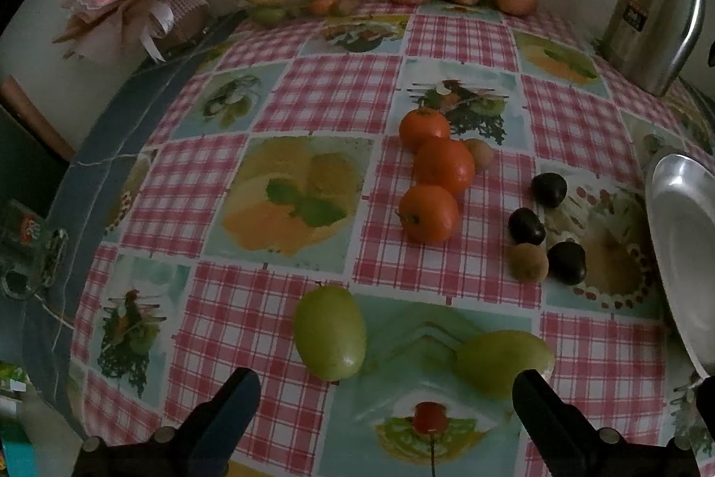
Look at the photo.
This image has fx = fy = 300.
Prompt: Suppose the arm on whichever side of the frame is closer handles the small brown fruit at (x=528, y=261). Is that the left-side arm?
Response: no

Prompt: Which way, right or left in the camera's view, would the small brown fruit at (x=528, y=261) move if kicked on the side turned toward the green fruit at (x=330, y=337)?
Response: right

